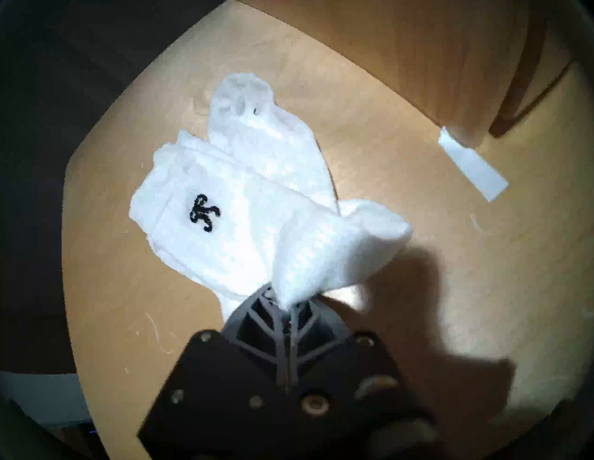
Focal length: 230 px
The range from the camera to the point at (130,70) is 23.1 inches.
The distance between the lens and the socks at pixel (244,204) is 5.4 inches.
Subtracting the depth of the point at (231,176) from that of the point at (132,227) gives 1.4 inches.
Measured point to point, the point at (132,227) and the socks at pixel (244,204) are 4.6 inches apart.
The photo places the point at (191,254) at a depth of 5.7 inches.
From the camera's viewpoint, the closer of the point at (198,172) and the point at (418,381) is the point at (418,381).
